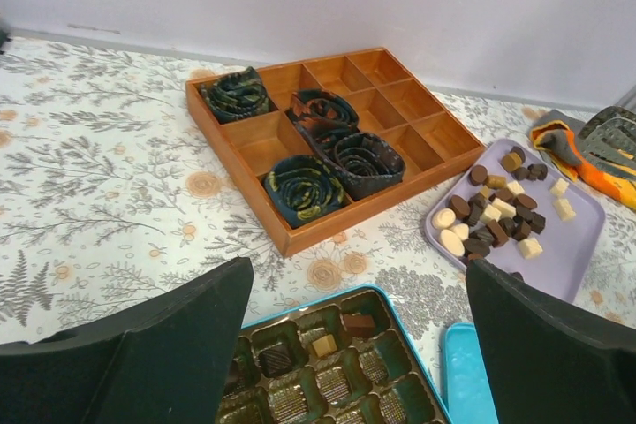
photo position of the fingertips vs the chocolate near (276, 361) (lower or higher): higher
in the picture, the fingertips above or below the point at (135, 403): above
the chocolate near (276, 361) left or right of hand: left
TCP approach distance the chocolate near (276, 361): 38 mm
